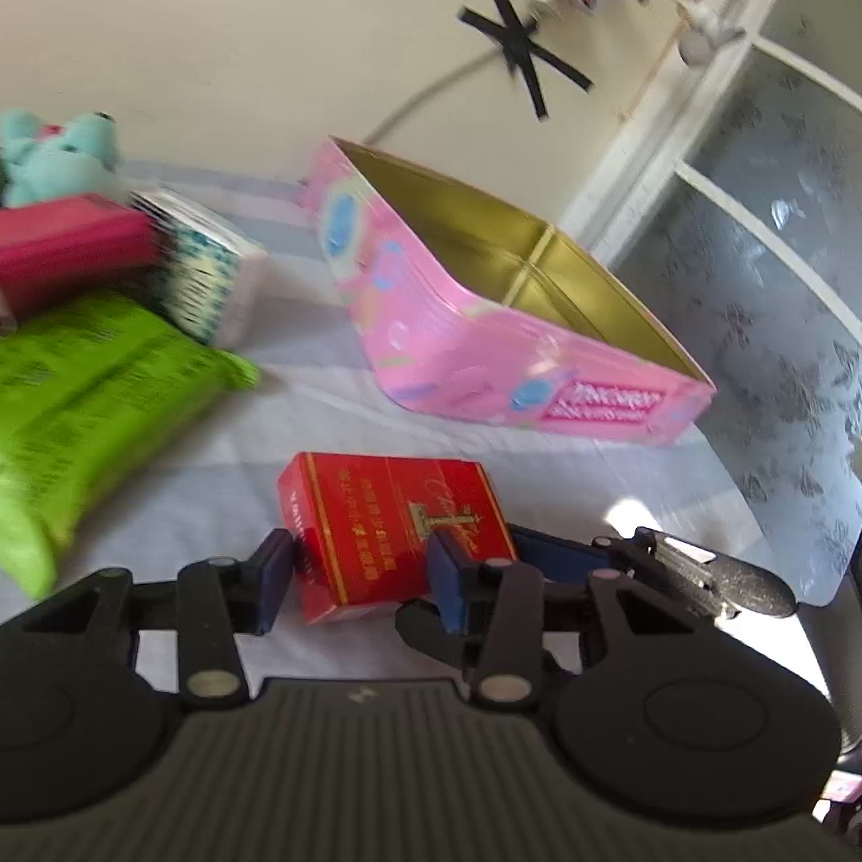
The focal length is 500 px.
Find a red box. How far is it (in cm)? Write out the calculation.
Location: (394, 531)
Endpoints: (383, 455), (413, 598)
Apparent span = √((413 - 383)² + (598 - 455)²) = 146 px
True span ≈ 4.4 cm
Depth = focal length · true span / apparent span = 500 · 4.4 / 146 = 15.1 cm
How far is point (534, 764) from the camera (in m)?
0.046
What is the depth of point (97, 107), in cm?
32.7
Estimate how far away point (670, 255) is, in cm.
57.7
